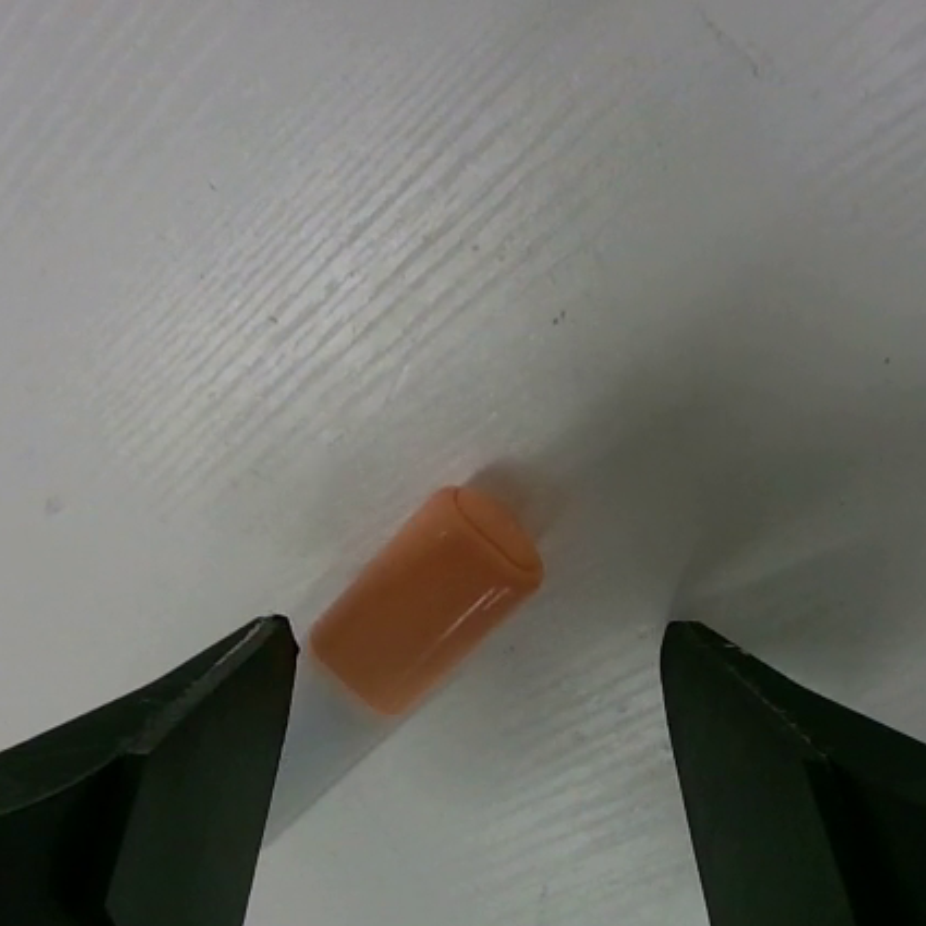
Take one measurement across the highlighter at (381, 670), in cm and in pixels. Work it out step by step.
True span ≈ 2.3 cm
Endpoints: (325, 612), (414, 704)
Span in the image = √((414 - 325)² + (704 - 612)²) = 128 px
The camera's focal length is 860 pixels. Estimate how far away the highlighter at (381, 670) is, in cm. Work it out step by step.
Distance = focal length × true span / span in the image = 860 × 2.3 / 128 = 15.5 cm
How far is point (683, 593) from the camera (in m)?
0.148
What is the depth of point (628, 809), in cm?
16.5
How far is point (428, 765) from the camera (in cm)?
17.5
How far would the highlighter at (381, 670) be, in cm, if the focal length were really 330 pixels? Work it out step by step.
Distance = focal length × true span / span in the image = 330 × 2.3 / 128 = 5.9 cm
